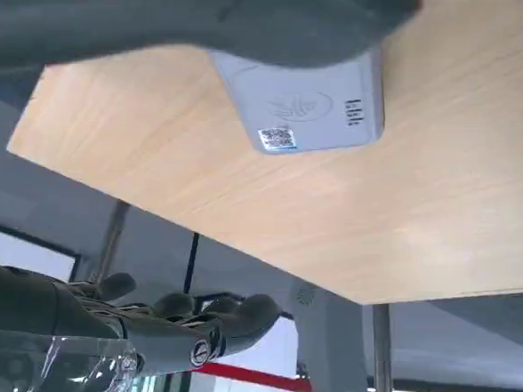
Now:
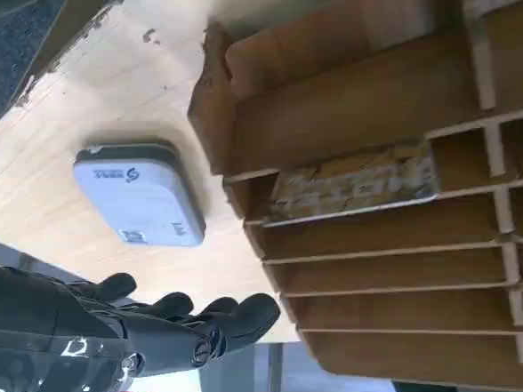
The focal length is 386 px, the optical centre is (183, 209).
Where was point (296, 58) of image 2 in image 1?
out of view
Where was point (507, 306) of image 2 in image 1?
out of view
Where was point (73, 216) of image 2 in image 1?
[187, 131]
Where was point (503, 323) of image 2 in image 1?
out of view
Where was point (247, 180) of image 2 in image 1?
out of view
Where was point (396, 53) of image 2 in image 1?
out of view
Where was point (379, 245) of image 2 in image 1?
out of view
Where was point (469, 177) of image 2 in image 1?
out of view
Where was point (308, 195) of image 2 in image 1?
out of view
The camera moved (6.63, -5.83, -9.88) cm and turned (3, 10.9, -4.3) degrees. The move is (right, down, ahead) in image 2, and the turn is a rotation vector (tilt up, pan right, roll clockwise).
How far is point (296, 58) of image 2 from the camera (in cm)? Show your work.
In image 1: out of view, so can't triangulate
Estimated depth ~ 18.4 cm
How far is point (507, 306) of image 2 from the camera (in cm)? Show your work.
In image 1: out of view, so can't triangulate
Estimated depth ~ 17.5 cm
